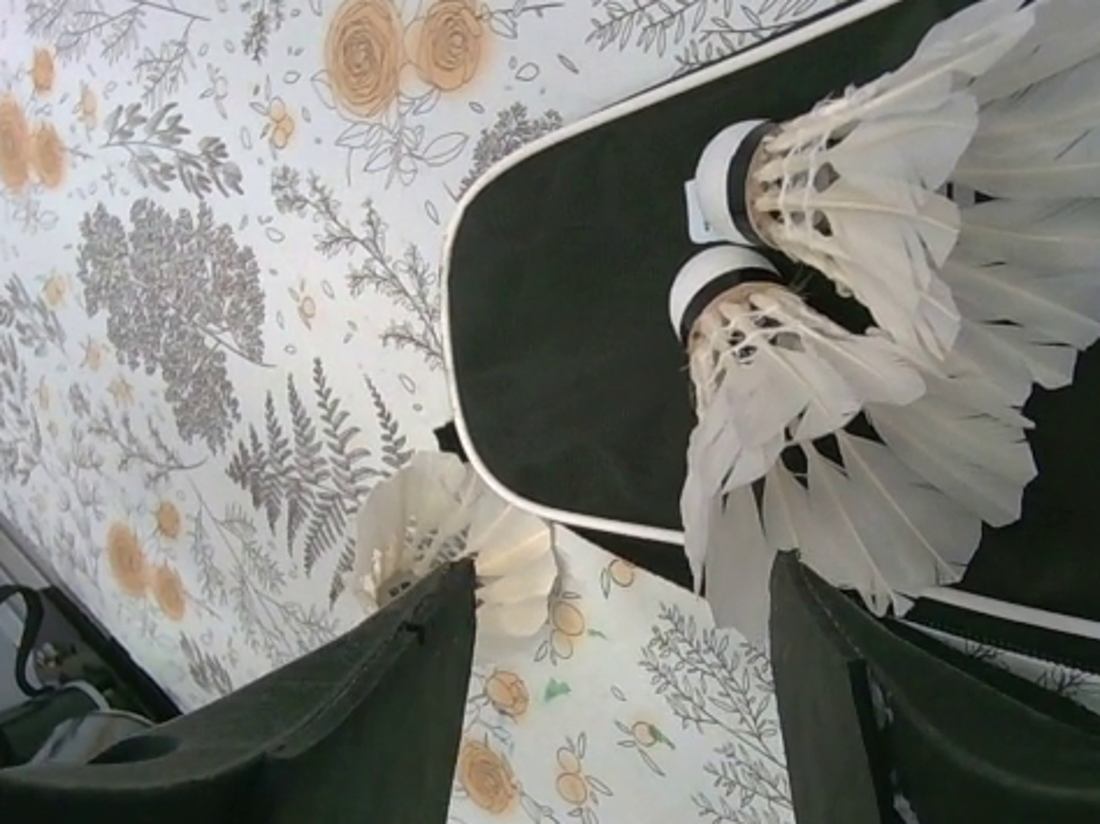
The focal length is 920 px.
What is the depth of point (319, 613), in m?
0.375
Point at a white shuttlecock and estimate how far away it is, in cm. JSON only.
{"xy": [435, 514], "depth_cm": 29.0}
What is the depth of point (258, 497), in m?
0.385
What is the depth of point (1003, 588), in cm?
18.0
